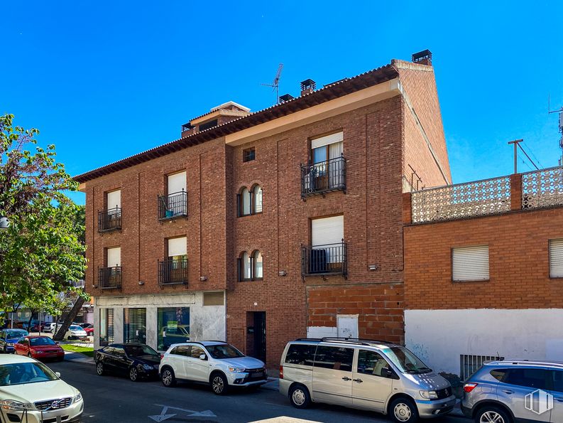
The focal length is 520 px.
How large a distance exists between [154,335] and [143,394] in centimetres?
903

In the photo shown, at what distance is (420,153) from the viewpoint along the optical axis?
19422 millimetres

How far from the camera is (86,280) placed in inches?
1136

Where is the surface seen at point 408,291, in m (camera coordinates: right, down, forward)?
(3.91, 2.47, 15.98)

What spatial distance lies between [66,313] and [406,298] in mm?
47847

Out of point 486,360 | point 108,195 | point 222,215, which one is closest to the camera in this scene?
point 486,360

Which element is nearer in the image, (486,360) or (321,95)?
(486,360)

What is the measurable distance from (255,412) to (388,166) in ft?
28.9

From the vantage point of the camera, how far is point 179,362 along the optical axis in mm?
16500

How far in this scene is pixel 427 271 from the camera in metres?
15.6

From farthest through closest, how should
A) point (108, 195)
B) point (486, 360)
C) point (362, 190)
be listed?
1. point (108, 195)
2. point (362, 190)
3. point (486, 360)

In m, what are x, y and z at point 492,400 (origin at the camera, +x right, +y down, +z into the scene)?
(4.11, 3.68, 10.13)

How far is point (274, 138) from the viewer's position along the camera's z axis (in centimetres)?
2062

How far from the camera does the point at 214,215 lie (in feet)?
71.6

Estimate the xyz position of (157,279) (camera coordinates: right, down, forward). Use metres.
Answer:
(-5.78, 3.17, 24.16)

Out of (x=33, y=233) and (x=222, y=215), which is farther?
(x=222, y=215)

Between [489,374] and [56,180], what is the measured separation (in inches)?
564

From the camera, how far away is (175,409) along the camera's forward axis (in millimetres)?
13000

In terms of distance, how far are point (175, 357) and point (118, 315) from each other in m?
10.9

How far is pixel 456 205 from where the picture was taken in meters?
15.4

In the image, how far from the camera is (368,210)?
1742 centimetres

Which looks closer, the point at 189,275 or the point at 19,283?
the point at 19,283

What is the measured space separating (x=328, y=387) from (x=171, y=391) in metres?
5.81
